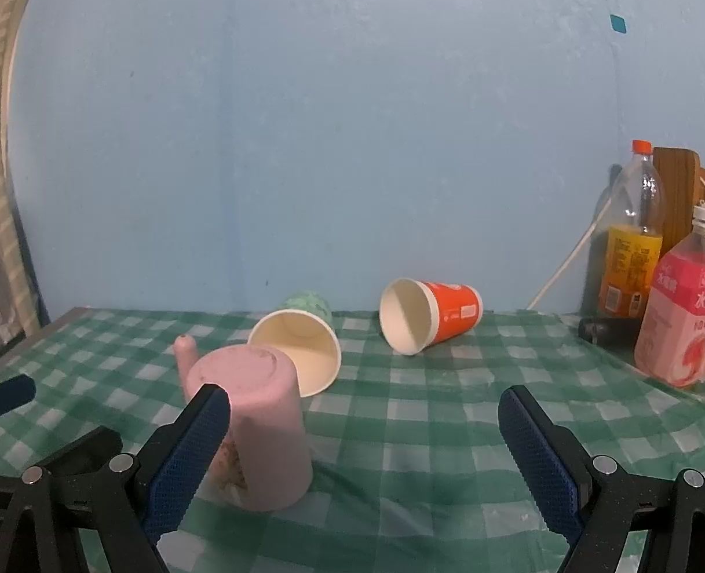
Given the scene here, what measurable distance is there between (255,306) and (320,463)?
0.307 metres

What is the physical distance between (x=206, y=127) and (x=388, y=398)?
411 millimetres

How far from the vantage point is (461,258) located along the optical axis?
0.461m

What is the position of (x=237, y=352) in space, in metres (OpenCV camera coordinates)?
(-0.071, 0.040, 0.209)

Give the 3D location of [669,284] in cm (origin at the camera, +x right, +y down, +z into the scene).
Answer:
(31.2, -0.4, 24.9)

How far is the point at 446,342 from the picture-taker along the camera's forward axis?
1.350ft

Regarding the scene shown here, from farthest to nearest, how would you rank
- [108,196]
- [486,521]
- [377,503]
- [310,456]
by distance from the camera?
[108,196]
[310,456]
[377,503]
[486,521]

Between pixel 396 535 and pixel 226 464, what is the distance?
0.110 m

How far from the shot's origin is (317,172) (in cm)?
43.9

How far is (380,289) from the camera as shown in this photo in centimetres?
48.4

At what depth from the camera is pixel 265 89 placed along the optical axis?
40.6cm

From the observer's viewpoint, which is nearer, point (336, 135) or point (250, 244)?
point (336, 135)

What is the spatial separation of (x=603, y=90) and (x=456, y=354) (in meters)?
0.431

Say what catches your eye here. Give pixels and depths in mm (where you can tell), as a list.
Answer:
- wooden shelf (676,178)
- orange drink bottle (629,242): 352 mm
- pink bottle (682,311)
- orange paper cup (430,314): 358 mm

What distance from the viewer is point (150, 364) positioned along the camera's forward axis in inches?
14.21

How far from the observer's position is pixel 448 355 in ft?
1.255

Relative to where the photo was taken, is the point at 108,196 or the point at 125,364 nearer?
the point at 125,364

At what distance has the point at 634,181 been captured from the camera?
36.1 cm
